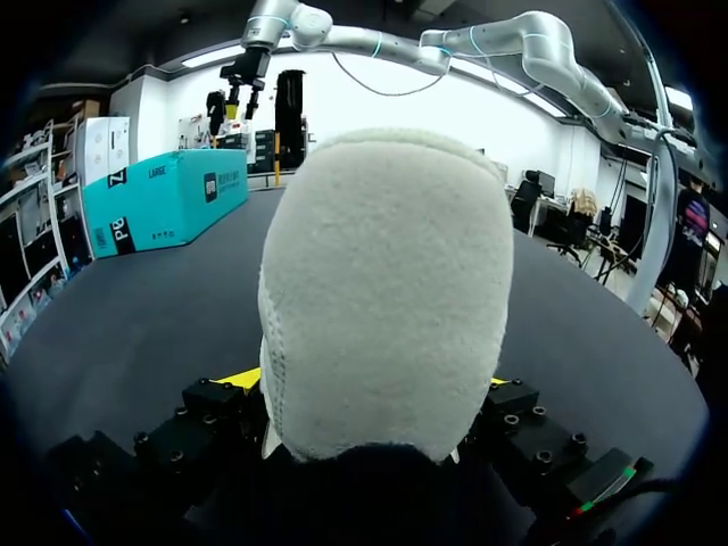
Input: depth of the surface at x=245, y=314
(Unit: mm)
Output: It's about 179 millimeters away.
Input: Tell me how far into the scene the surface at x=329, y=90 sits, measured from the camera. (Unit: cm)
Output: The camera is 233.6 centimeters from the surface at x=329, y=90.
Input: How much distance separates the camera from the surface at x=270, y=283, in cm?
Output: Somewhere near 4.9 centimeters.
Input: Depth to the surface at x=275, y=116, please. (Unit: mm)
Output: Approximately 1757 millimeters.
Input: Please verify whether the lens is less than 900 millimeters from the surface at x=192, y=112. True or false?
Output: False
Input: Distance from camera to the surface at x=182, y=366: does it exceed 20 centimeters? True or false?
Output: False
